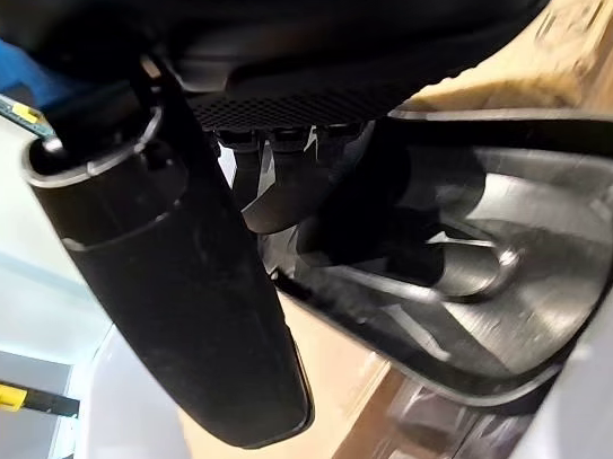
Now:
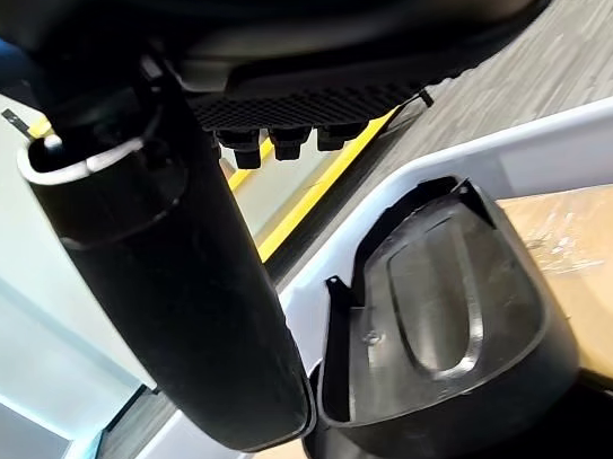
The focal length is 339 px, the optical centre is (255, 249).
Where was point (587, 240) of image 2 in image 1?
hidden
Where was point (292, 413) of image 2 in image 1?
on the gripper
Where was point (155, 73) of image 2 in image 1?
on the gripper
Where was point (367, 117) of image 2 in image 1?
on the gripper
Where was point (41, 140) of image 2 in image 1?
on the gripper
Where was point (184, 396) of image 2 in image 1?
on the gripper
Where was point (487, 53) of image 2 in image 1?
on the gripper
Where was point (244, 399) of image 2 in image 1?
on the gripper
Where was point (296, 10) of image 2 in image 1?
on the gripper
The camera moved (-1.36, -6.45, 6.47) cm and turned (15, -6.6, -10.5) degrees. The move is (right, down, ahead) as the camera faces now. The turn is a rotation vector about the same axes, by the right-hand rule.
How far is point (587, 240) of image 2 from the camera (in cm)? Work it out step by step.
Match in image 1: hidden, so can't triangulate
Estimated depth: about 20.3 cm
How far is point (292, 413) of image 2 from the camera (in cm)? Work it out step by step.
Match in image 1: it moves with the camera, so can't triangulate
Estimated depth: about 8.1 cm
